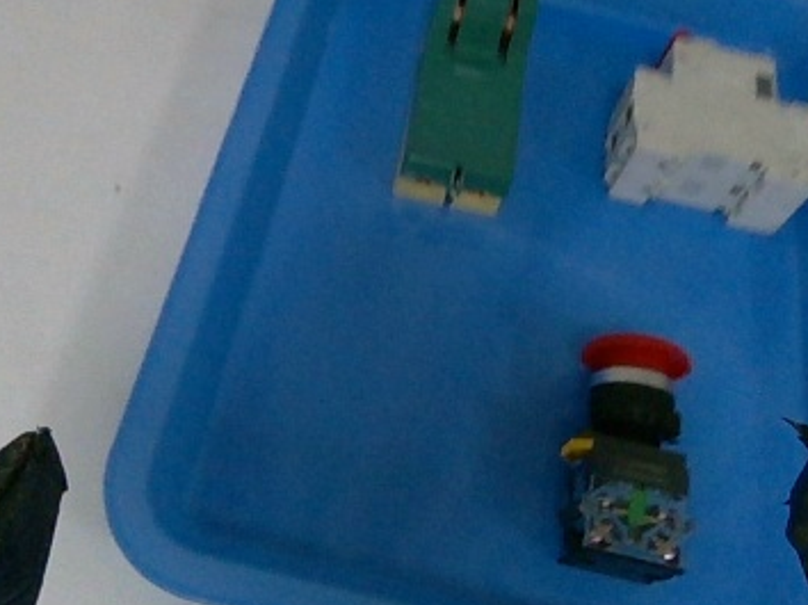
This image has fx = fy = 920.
- If the green-topped beige block at (475, 62) had been mistakenly moved to exactly where the button at (631, 453) is, which way would it need to go back in the image, right or left?
= left
- Turned upside down, would this picture show the white terminal block at (713, 133) on the gripper's left?
= yes
- Relative to the gripper, which way, right or left in the camera view, is the button at (631, 453)'s sideways misalignment?
= right
- From the camera's angle, does the green-topped beige block at (475, 62) head right if it's pushed at the white terminal block at (713, 133)?
= yes
